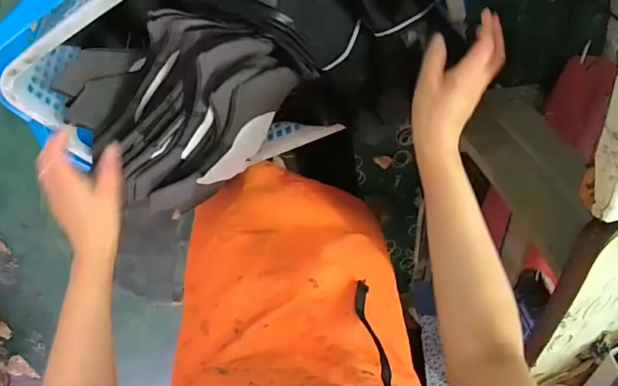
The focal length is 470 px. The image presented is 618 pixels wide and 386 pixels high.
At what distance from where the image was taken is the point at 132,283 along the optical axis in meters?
1.360

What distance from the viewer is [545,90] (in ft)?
3.807

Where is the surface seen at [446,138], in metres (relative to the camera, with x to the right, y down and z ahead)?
(0.136, -0.049, 0.438)

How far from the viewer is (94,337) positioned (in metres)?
0.395

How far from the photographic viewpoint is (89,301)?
40.2 centimetres

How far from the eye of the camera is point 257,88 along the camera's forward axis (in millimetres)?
507

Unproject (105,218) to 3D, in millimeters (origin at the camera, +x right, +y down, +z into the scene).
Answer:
(-201, 28, 431)

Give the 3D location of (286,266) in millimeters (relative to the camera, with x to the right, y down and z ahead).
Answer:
(-28, 95, 599)

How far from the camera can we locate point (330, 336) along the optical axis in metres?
0.563

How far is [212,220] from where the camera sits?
0.677 metres

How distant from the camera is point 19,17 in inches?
14.72

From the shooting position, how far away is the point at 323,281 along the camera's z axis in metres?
0.596
